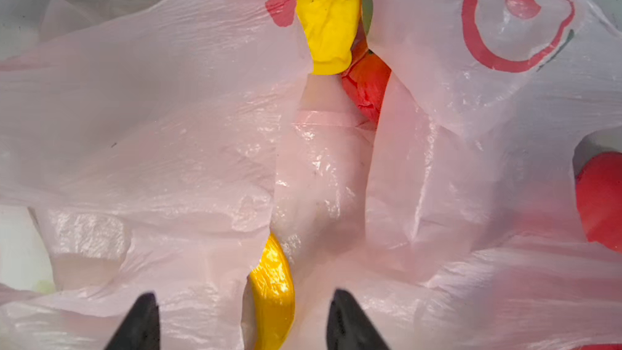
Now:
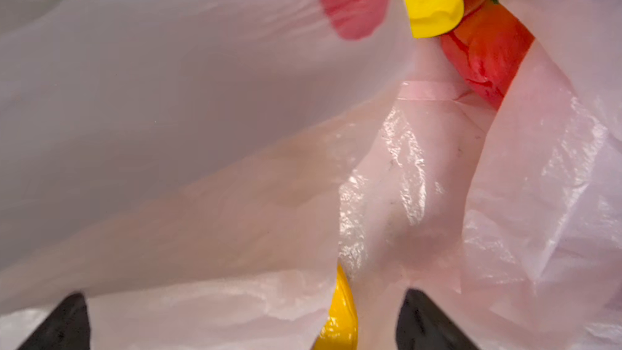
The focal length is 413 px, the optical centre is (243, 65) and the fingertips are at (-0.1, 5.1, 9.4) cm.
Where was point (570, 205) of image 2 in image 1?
[425, 179]
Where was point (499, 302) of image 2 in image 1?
[389, 255]
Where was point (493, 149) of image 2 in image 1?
[378, 150]
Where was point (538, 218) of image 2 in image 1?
[409, 194]
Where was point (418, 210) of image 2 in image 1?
[335, 209]
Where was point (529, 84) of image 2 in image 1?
[392, 100]
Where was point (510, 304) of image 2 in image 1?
[396, 255]
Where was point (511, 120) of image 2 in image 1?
[386, 127]
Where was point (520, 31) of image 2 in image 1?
[384, 67]
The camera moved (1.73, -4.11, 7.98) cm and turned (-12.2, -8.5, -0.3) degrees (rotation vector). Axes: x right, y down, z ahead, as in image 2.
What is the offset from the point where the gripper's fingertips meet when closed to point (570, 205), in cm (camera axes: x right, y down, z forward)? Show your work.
Match in image 1: (425, 179)
Lens distortion: small
Without the rotation = (425, 179) rotated by (12.2, 8.5, 0.3) degrees = (495, 95)
Disparity in y = 95 - 205 = -110 px
Pixels from centre = 95 - 65 = 30 px
Depth = (focal length * move down - pixels from centre * move ahead) / disparity = (413 * (-4.11) - 30 * 7.98) / (-110) = (-1697.43 - 239.4) / (-110) = -1936.83 / (-110) = 17.6 cm
Right of the camera ~ 14.0 cm
Down from the camera ~ 5.5 cm
From the fingertips = (right, down, depth) - fingertips = (14.0, 5.5, 17.6) - (-0.1, 5.1, 9.4) = (14.1, 0.4, 8.2) cm
Would the fingertips close on that exact spot? no
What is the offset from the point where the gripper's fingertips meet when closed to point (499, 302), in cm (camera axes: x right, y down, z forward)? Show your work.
Match in image 1: (389, 255)
Lens distortion: small
Without the rotation = (389, 255) rotated by (12.2, 8.5, 0.3) degrees = (448, 166)
Disparity in y = 166 - 302 = -136 px
Pixels from centre = 166 - 65 = 101 px
Depth = (focal length * move down - pixels from centre * move ahead) / disparity = (413 * (-4.11) - 101 * 7.98) / (-136) = (-1697.43 - 805.98) / (-136) = -2503.41 / (-136) = 18.4 cm
Right of the camera ~ 11.4 cm
Down from the camera ~ 9.8 cm
From the fingertips = (right, down, depth) - fingertips = (11.4, 9.8, 18.4) - (-0.1, 5.1, 9.4) = (11.5, 4.7, 9.0) cm
Would the fingertips close on that exact spot? no
